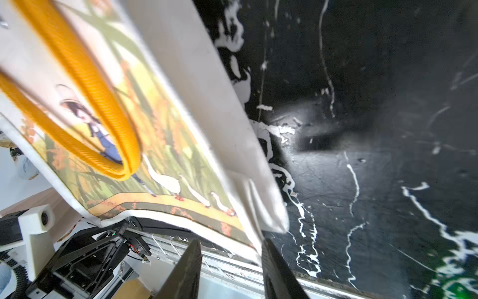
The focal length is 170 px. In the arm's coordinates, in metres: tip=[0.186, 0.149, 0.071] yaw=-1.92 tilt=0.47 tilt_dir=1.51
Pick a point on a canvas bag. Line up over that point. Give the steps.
Canvas bag: pixel (142, 191)
Where the gripper would land: (265, 175)
Gap right in the image ≈ -0.136 m
Gap up in the image ≈ -0.054 m
Image right, in the arm's axes = (cos(yaw), sin(yaw)) = (cos(-1.92), sin(-1.92)) = (-0.342, -0.940)
Image up, in the arm's axes = (-sin(yaw), cos(yaw)) = (0.940, -0.342)
Move = gap right * image right + gap up * image up = -0.136 * (-0.342, -0.940) + (-0.054) * (0.940, -0.342) = (-0.004, 0.146) m
New position = tip + move = (0.186, 0.149) + (-0.004, 0.146) = (0.182, 0.295) m
Length of the move = sqrt((-0.004)^2 + 0.146^2) = 0.146 m
Lined up already (within 0.02 m)? 0.146 >= 0.02, so no
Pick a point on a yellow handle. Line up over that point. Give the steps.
Yellow handle: pixel (113, 170)
Where the gripper would land: (265, 175)
Gap right in the image ≈ -0.145 m
Gap up in the image ≈ -0.017 m, ignoring height (the point only appears above the landing spot because of the viewpoint)
Image right, in the arm's axes = (cos(yaw), sin(yaw)) = (cos(-1.92), sin(-1.92)) = (-0.342, -0.940)
Image up, in the arm's axes = (-sin(yaw), cos(yaw)) = (0.940, -0.342)
Move = gap right * image right + gap up * image up = -0.145 * (-0.342, -0.940) + (-0.017) * (0.940, -0.342) = (0.034, 0.142) m
New position = tip + move = (0.186, 0.149) + (0.034, 0.142) = (0.220, 0.291) m
Length of the move = sqrt(0.034^2 + 0.142^2) = 0.146 m
Lined up already (within 0.02 m)? 0.146 >= 0.02, so no
